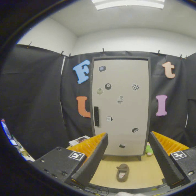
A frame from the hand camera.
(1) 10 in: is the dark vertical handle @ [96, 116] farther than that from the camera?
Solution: yes
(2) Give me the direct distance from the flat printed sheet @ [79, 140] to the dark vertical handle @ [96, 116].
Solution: 21.6 in
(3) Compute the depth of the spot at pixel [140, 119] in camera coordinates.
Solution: 18.1 in
